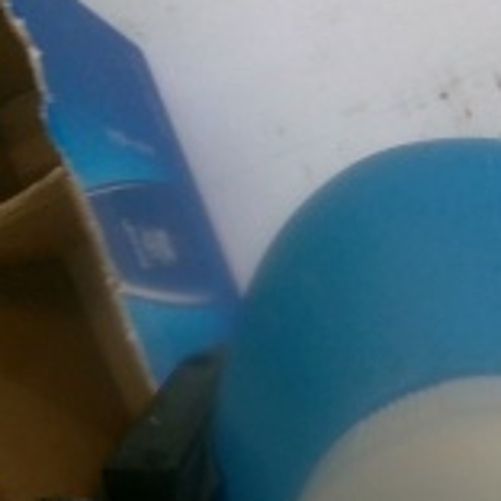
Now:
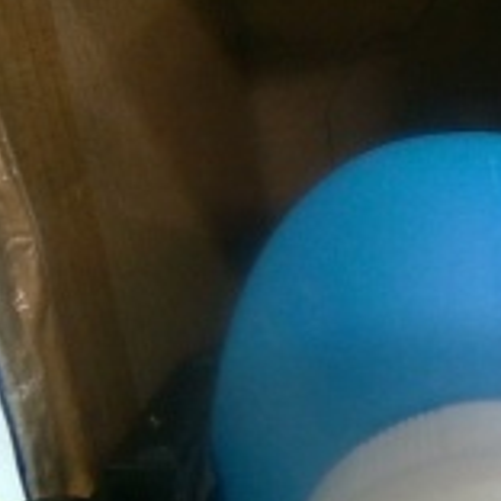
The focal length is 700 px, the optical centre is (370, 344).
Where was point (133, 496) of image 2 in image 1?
on the gripper
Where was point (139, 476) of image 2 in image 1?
on the gripper
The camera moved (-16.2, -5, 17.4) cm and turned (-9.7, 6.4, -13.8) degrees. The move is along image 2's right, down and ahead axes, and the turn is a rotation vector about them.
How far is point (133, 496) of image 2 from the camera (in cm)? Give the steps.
Match in image 1: it moves with the camera, so can't triangulate
Depth by eye ≈ 7.3 cm
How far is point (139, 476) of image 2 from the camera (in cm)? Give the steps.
Match in image 1: it moves with the camera, so can't triangulate
Depth by eye ≈ 7.3 cm
